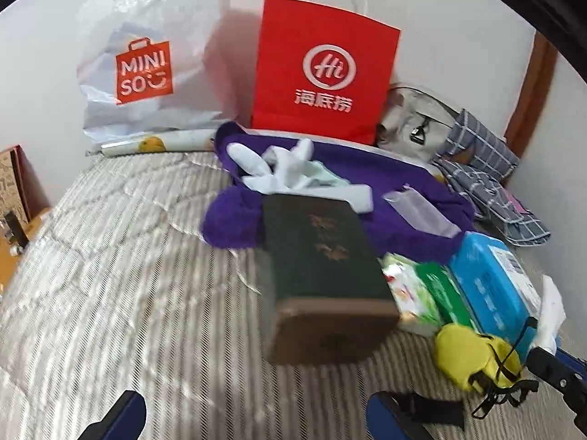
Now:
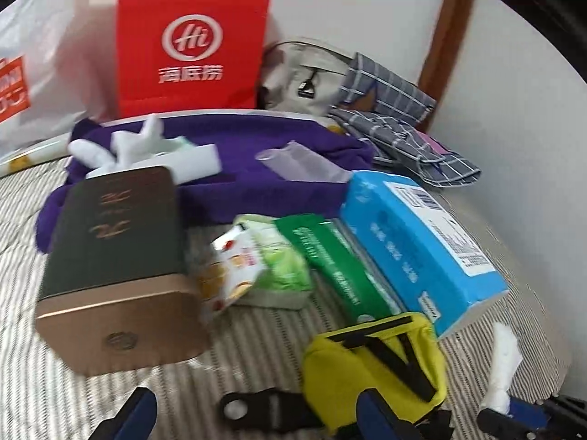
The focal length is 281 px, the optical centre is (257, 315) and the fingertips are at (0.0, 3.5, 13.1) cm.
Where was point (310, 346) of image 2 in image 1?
[441, 365]
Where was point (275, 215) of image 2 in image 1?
[412, 259]
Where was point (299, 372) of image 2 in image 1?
[426, 383]
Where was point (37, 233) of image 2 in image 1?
[205, 226]
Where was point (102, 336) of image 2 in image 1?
[324, 335]
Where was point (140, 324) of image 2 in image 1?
[359, 332]
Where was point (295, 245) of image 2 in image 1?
[427, 287]
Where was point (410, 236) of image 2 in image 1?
[504, 295]
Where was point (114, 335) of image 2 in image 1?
[334, 336]
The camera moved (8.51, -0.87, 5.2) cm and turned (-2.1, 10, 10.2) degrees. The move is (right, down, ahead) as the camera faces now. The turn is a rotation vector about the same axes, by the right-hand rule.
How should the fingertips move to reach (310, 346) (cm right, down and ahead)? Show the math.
Match in image 1: (441, 365)
Lens distortion: too large to triangulate
Estimated depth ≈ 15.8 cm
Right of the camera = (x − centre x) × depth / focal length = (310 − 257) × 15.8 / 281 = 3.0 cm
Down from the camera = (y − centre y) × depth / focal length = (346 − 315) × 15.8 / 281 = 1.7 cm
From the fingertips = (right, down, depth) − fingertips = (3.0, 1.7, 15.8) − (0.0, 3.5, 13.1) = (3.0, -1.8, 2.7) cm
Between the fingers? no
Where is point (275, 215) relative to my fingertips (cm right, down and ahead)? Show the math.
Match in image 1: (412, 259)
Lens distortion: too large to triangulate
Estimated depth ≈ 23.5 cm
Right of the camera ≈ 1.6 cm
Down from the camera ≈ -8.7 cm
From the fingertips = (right, down, depth) − fingertips = (1.6, -8.7, 23.5) − (0.0, 3.5, 13.1) = (1.6, -12.2, 10.4) cm
Between the fingers? no
